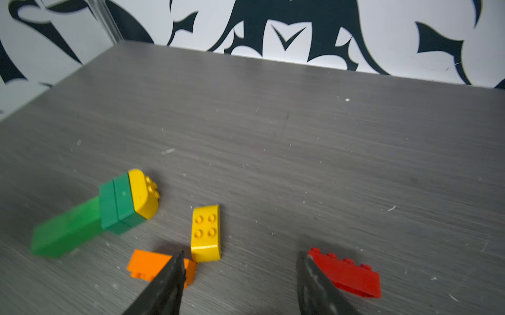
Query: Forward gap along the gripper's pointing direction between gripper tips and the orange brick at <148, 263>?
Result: About 0.05 m, forward only.
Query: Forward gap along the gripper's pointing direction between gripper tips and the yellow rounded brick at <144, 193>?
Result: About 0.12 m, forward only.
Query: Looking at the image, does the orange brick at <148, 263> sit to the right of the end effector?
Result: Nope.
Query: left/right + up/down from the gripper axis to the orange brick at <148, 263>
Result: To center the orange brick at <148, 263> on the tool axis, the gripper moves 0.10 m to the left and 0.08 m down.
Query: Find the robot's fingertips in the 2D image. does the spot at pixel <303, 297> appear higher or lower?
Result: The spot at pixel <303, 297> is lower in the 2D image.
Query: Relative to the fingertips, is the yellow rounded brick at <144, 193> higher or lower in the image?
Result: The yellow rounded brick at <144, 193> is higher in the image.
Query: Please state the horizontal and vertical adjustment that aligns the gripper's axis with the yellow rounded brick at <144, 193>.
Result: Shift 0.13 m to the left and 0.05 m down.
